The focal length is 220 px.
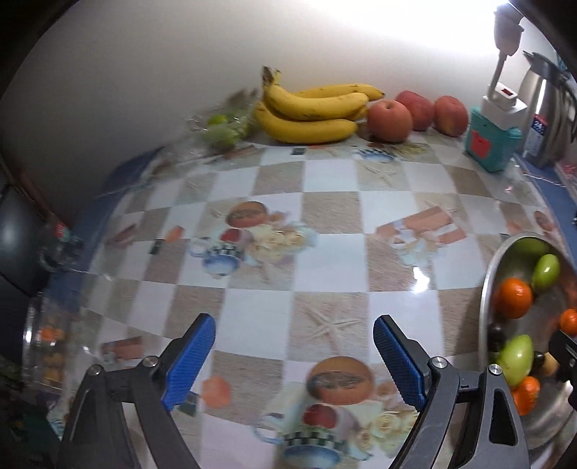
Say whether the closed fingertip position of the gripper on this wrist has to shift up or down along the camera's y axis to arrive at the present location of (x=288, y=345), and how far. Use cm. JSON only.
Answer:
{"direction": "down", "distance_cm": 4.1}

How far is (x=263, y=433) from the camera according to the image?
133mm

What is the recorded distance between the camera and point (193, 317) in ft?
0.660

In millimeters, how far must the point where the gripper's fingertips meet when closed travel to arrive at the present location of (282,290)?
70

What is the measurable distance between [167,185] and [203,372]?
319mm

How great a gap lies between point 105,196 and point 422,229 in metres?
0.687

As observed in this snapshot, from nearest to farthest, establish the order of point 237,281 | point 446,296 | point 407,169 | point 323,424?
point 323,424
point 446,296
point 237,281
point 407,169

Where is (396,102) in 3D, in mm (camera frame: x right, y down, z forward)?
(158, -229, 251)

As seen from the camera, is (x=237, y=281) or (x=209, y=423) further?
(x=237, y=281)

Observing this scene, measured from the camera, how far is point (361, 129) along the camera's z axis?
32.5 centimetres

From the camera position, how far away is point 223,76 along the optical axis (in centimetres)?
34.2

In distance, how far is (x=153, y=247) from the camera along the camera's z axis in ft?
0.869

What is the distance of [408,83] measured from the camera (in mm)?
294

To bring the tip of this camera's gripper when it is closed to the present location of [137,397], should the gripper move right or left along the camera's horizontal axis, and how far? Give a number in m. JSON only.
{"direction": "left", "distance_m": 0.050}

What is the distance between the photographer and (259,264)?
0.219m

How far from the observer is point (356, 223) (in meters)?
0.223

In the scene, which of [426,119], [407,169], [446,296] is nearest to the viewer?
[446,296]

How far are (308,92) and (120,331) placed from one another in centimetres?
45.0

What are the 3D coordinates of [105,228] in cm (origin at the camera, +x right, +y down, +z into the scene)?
(-38.3, -5.3, 33.3)

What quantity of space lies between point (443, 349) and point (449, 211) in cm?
15.5

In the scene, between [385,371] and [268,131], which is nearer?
[385,371]

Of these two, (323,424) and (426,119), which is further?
(426,119)

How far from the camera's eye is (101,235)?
32.3 cm

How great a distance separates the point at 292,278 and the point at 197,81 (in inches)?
18.94

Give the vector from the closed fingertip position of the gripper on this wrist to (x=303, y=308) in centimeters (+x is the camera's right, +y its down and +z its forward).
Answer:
(1.0, 1.3, 5.7)

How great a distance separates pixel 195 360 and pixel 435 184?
0.992 ft

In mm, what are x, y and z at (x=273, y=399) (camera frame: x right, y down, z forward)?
(-15, 116, 150)
